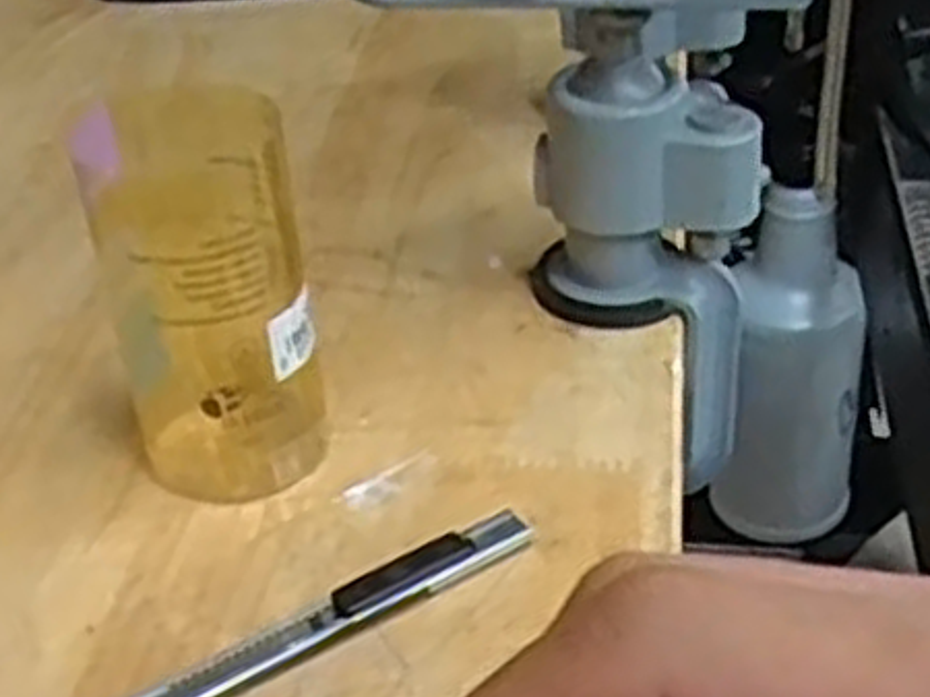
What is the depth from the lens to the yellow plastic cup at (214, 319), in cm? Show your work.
Opposite edges: (169, 89), (236, 504)
True span parallel to the image plane ≈ 11.0 cm
Apparent span = √((236 − 169)² + (504 − 89)²) = 420 px
Focal length ≈ 1420 px
Depth = focal length × true span / apparent span = 1420 × 11.0 / 420 = 37.2 cm
